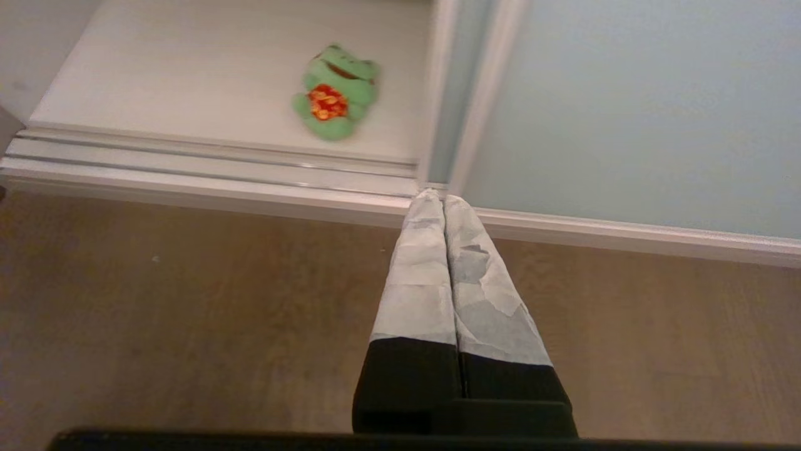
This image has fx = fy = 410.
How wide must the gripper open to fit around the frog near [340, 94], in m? That'd be about 0.128m.
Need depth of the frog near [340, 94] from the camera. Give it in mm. I'd estimate 710mm.
